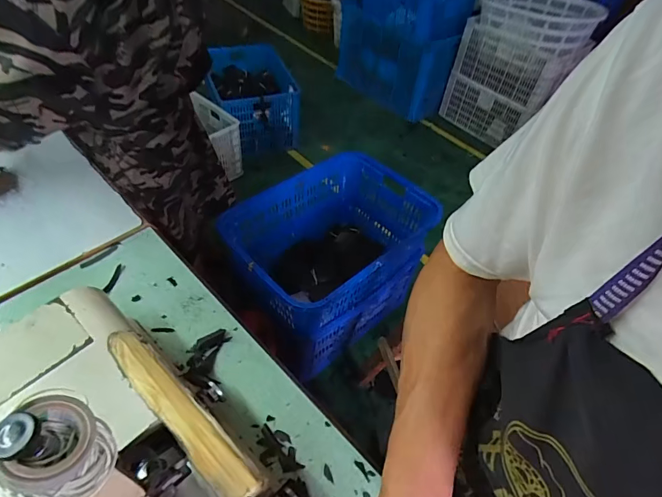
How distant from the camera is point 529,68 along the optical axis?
66.24 inches

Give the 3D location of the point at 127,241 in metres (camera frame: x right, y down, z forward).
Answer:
(-0.372, -0.013, 0.741)

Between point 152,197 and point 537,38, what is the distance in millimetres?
1487

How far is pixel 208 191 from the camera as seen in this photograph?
1.16 meters

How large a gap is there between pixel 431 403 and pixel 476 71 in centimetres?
183.3

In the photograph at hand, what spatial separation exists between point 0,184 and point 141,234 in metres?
0.32

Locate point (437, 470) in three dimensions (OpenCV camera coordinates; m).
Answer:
(0.086, 0.180, 0.328)

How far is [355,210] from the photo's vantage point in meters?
1.48

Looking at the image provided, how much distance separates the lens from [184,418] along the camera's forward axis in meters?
0.43

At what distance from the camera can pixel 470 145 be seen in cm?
229.0

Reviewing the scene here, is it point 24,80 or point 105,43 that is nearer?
point 24,80

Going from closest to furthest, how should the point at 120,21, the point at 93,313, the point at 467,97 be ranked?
the point at 93,313
the point at 120,21
the point at 467,97

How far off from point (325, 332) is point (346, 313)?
0.09 m

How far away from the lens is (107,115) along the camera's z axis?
0.74 metres

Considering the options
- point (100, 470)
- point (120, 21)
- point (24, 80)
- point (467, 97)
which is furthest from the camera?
point (467, 97)

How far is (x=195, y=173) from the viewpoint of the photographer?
109.4cm

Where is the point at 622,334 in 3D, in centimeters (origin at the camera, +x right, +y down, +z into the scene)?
(15.4, 4.5, 21.3)

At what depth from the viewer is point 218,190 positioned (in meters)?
1.17

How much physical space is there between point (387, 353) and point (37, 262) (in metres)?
0.89

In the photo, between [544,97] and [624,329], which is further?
[544,97]

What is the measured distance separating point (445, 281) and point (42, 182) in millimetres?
830

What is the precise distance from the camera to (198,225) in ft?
3.89
